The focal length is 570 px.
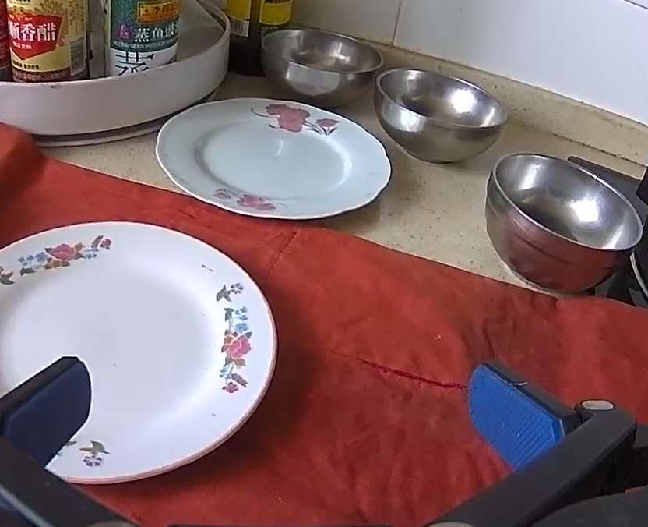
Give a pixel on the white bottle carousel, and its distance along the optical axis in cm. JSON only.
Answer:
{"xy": [87, 79], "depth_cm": 43.2}

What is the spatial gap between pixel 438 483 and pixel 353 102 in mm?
415

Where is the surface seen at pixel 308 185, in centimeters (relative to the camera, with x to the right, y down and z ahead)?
(-1.2, -5.7, 42.7)

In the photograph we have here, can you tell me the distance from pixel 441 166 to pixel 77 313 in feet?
1.10

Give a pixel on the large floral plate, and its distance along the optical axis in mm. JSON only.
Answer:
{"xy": [107, 347], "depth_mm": 280}

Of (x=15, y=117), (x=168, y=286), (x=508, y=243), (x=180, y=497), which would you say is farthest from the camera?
(x=15, y=117)

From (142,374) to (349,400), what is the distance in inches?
4.03

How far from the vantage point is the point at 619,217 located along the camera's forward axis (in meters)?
0.38

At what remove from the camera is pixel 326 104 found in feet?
1.74

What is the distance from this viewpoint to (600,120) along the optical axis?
1.903 feet

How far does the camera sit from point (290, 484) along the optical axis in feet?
0.80

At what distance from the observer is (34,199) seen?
0.37 meters

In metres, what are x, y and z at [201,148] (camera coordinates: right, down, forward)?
(-0.094, -0.089, 0.438)

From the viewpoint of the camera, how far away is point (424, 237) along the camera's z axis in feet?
1.35

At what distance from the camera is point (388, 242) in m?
0.40

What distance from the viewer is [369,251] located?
37.7 centimetres

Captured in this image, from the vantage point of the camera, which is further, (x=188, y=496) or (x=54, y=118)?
(x=54, y=118)

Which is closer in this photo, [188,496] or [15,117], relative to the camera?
[188,496]

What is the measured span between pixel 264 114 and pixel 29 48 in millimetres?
207
